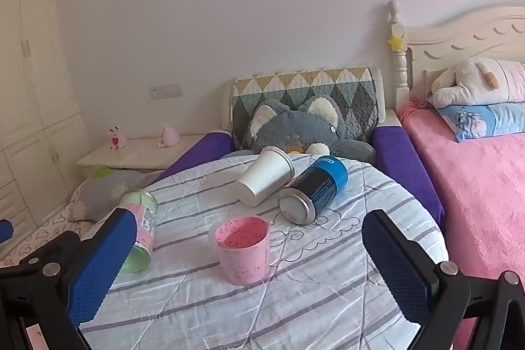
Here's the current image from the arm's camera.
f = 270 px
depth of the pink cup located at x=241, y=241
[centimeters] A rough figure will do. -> 30cm or so.
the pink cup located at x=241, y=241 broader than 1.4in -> yes
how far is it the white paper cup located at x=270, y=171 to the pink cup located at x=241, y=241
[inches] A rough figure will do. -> Approximately 7in.
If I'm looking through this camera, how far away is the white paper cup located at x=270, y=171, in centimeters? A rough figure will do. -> The depth is 45cm.
